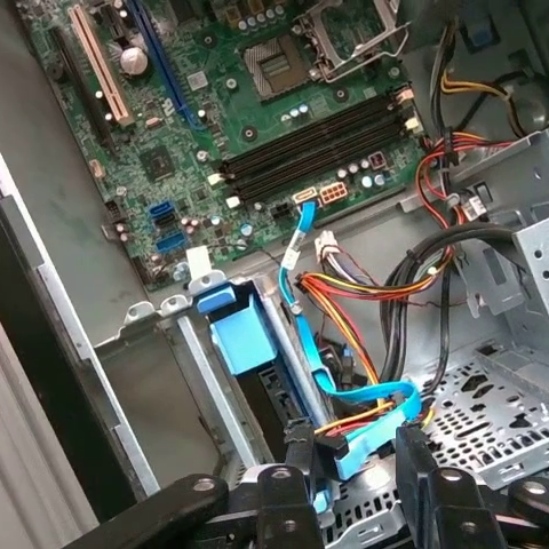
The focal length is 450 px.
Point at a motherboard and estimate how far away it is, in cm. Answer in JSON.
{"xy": [220, 113], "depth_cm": 34.0}
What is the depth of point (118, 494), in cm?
19.2
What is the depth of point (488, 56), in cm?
35.4
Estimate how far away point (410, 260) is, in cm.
30.7
